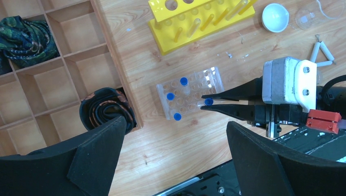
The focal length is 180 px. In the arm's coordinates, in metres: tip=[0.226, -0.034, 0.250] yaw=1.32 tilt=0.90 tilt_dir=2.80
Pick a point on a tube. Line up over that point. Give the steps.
Tube: pixel (209, 101)
Where the gripper would land: (164, 110)
Error right in the image ~ 0.071 m
Error up in the image ~ 0.019 m
Image right, in the arm's axes = (cos(yaw), sin(yaw)) = (cos(1.32), sin(1.32)) = (0.248, 0.969)
Image up, in the arm's axes = (-sin(yaw), cos(yaw)) = (-0.969, 0.248)
Move = error right * image right + error up * image up = 0.071 * (0.248, 0.969) + 0.019 * (-0.969, 0.248) = (-0.001, 0.074) m
Goal = tip + move = (0.226, -0.034) + (-0.001, 0.074) = (0.225, 0.040) m
Length of the move = sqrt((-0.001)**2 + 0.074**2) = 0.074 m
Lined up before the move (within 0.02 m)? 0.074 >= 0.02, so no
